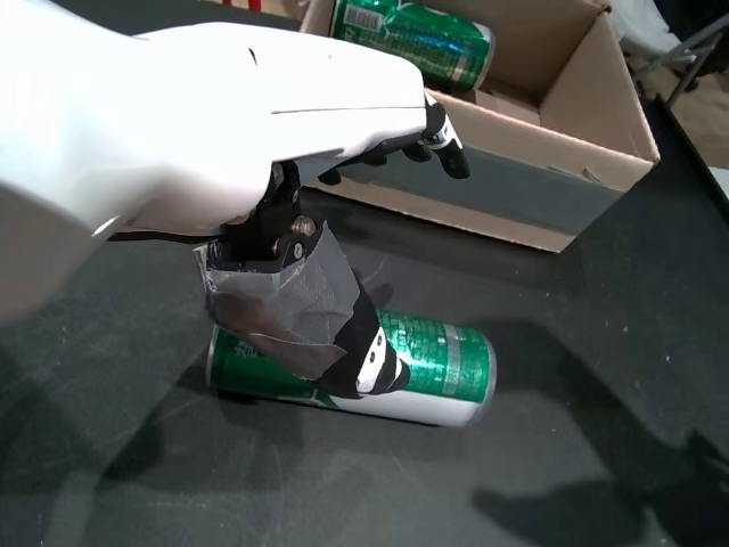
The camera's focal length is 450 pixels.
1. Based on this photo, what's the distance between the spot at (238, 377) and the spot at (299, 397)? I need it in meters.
0.030
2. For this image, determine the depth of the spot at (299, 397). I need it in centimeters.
21.6
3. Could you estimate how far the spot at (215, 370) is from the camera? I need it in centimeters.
20.3
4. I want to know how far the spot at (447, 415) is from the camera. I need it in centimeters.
22.7
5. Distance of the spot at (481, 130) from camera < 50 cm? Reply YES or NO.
YES.
